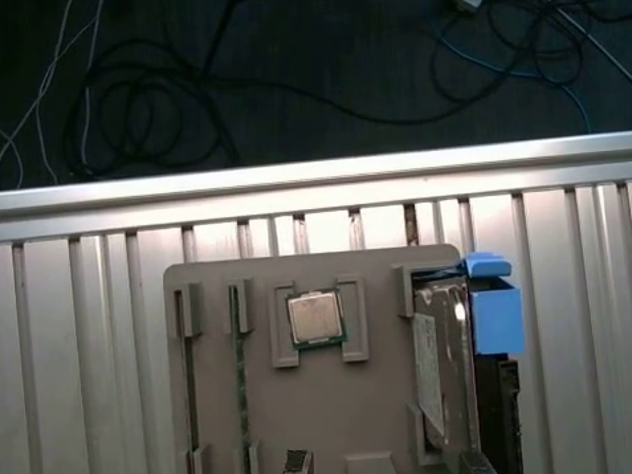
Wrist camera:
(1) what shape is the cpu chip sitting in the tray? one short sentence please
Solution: the cpu chip is square.
(2) Could you check if the processor chip @ (313, 319) is closer to the camera than 50 centimeters?
Solution: Yes.
(3) Give the depth of the disk @ (460, 367) relative to the camera. Tell me briefly.
Solution: Approximately 22.0 centimeters.
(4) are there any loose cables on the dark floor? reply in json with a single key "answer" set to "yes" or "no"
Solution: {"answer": "yes"}
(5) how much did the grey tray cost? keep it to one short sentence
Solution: i can't tell what the tray cost from a photo.
